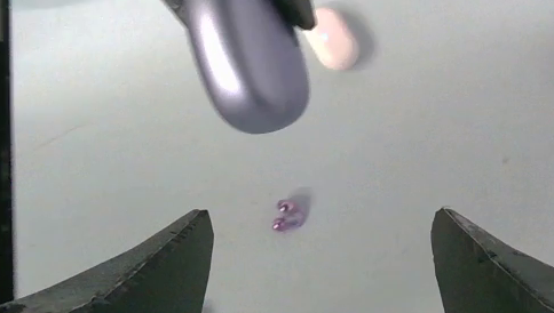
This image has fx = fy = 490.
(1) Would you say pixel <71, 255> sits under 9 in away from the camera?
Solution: no
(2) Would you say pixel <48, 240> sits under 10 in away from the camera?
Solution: no
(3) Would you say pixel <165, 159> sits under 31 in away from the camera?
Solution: yes
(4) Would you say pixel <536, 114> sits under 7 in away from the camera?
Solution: no
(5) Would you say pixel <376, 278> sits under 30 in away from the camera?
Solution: yes
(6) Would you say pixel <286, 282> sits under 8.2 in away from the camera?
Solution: no
